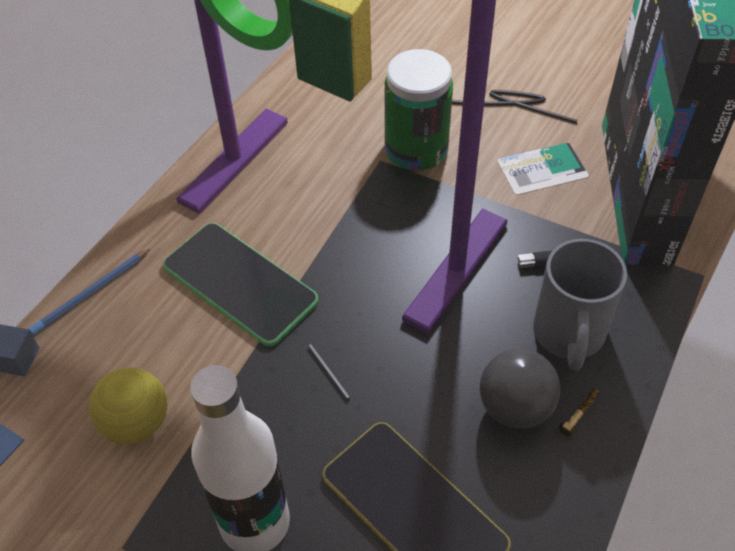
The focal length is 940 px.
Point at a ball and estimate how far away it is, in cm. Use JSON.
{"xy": [128, 405], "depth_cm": 78.9}
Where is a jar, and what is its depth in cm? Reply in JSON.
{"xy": [418, 109], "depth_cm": 94.3}
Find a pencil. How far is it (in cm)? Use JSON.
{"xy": [86, 293], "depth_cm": 92.5}
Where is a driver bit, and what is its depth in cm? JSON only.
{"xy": [329, 371], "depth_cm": 87.1}
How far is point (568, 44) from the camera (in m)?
1.142
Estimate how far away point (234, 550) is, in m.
0.777
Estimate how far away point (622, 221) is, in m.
0.948
